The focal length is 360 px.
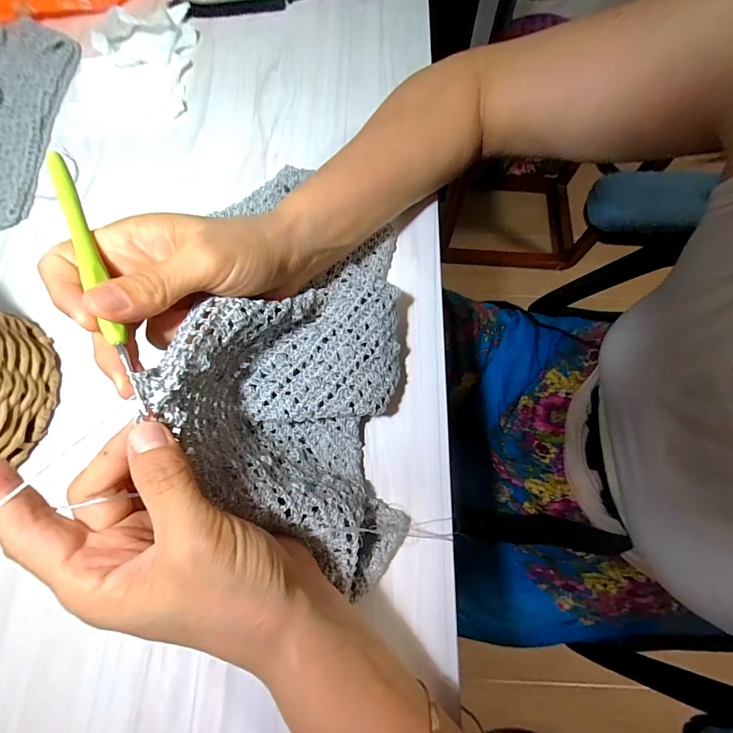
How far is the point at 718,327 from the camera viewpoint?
0.681ft

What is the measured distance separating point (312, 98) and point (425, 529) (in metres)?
0.395

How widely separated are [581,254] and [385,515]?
1223 mm

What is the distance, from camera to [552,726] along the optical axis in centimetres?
84.5

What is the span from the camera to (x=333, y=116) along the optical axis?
34.4 centimetres

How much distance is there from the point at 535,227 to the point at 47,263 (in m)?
1.317

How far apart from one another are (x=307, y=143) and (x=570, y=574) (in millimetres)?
529

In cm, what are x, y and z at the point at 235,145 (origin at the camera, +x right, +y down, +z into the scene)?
(-12.3, -20.7, 33.7)

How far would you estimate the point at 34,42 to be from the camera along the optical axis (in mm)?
365

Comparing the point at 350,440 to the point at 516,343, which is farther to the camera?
the point at 516,343

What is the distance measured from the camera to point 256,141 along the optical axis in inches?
13.21

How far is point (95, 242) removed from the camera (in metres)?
0.163

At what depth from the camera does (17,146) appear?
0.328 meters

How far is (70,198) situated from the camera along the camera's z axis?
16.4cm

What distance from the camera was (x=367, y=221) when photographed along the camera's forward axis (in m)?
0.244

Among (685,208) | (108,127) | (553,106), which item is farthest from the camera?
(685,208)

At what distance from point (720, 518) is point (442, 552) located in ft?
0.531

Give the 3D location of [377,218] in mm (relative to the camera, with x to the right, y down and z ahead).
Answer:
(8, -103, 251)

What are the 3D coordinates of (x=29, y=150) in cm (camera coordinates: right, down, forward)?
(-30.7, -19.7, 32.7)

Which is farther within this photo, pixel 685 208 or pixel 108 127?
pixel 685 208

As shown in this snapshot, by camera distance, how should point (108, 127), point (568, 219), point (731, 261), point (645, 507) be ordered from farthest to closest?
point (568, 219)
point (108, 127)
point (645, 507)
point (731, 261)

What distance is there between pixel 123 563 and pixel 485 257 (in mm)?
1257
